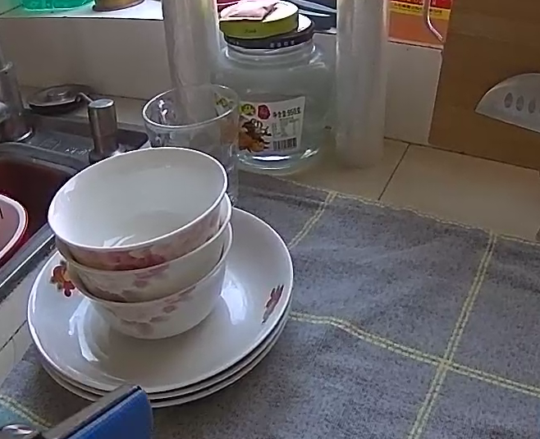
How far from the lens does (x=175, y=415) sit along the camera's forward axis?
355mm

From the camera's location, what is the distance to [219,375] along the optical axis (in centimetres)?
33.4

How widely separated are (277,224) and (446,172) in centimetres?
17.7

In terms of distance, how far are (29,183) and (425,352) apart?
460mm

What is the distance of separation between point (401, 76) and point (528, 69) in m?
0.150

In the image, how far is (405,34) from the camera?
0.556m

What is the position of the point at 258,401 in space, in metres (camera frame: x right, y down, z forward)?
(-0.009, 0.111, 0.362)

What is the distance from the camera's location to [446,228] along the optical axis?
486 millimetres

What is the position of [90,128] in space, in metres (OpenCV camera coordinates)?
(-0.190, -0.096, 0.623)

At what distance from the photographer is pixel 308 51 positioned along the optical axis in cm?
53.7

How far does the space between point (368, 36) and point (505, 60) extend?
12.0 centimetres

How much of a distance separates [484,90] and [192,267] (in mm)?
285

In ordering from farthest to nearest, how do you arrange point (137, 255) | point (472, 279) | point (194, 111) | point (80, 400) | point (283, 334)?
point (194, 111), point (472, 279), point (283, 334), point (80, 400), point (137, 255)

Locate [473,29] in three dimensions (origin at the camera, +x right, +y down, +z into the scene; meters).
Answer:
(0.162, -0.158, 0.464)

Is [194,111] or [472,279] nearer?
[472,279]

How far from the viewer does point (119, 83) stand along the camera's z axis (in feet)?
2.446

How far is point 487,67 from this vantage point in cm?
46.6

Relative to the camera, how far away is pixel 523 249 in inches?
18.09

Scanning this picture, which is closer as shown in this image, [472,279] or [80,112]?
[472,279]

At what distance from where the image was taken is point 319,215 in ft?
1.699

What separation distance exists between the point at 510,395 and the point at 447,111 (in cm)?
24.5

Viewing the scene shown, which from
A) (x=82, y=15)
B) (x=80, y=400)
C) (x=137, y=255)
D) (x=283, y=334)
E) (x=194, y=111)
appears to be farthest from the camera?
(x=82, y=15)
